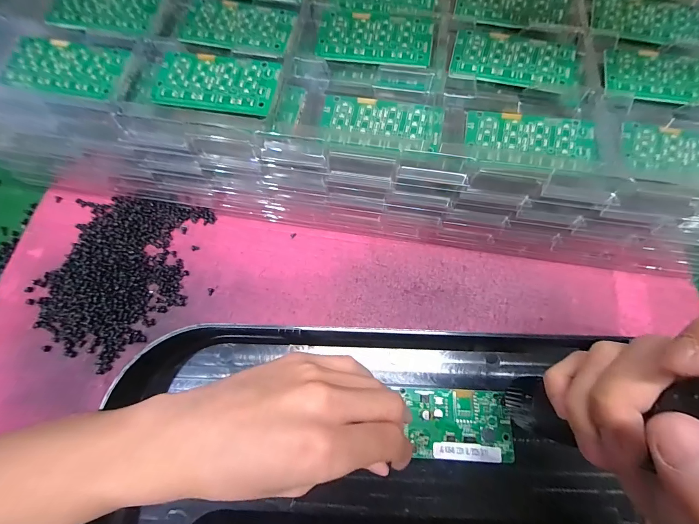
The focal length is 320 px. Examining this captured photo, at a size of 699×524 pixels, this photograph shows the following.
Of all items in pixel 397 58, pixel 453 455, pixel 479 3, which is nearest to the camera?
pixel 453 455

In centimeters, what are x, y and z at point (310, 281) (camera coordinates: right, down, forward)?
(-3.5, 1.7, 29.3)

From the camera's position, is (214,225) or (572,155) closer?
(572,155)

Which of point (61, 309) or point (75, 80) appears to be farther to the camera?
point (61, 309)

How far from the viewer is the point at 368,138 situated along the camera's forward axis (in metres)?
0.25

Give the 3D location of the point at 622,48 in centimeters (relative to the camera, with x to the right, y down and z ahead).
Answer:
(22.5, -17.6, 26.8)

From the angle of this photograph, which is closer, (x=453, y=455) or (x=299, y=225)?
(x=453, y=455)

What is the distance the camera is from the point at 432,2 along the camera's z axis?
28.6 centimetres

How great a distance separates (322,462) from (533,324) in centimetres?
21.8

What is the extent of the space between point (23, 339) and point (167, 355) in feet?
0.44

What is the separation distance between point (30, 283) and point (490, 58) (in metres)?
0.44

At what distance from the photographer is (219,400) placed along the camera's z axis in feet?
0.57

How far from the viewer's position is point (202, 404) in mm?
174

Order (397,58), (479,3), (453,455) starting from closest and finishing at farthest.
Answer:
(453,455) → (397,58) → (479,3)

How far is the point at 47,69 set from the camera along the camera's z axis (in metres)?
0.25

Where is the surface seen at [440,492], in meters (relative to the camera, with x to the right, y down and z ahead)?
(0.066, 0.166, 0.235)

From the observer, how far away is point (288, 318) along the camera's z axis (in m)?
0.28

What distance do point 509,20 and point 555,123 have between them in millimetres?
112

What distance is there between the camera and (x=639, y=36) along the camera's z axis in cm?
28.1

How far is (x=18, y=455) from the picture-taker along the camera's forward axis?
0.17 meters

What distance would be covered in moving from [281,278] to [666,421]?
253mm

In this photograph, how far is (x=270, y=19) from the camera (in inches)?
10.70

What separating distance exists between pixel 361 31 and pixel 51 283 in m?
0.35
